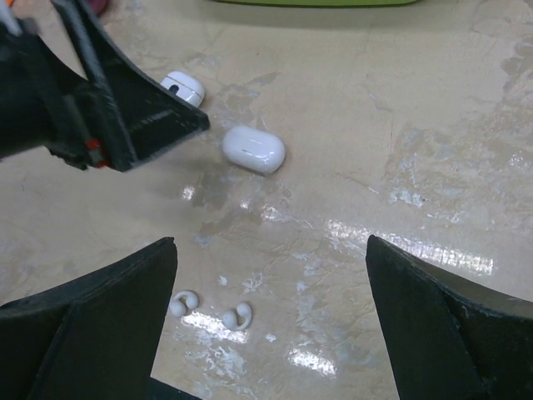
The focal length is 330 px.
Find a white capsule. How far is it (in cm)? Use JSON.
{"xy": [258, 150], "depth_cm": 31.7}
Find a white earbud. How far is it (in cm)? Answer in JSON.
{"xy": [243, 310], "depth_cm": 30.0}
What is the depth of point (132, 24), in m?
0.43
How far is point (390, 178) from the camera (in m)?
0.31
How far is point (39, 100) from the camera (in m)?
0.19
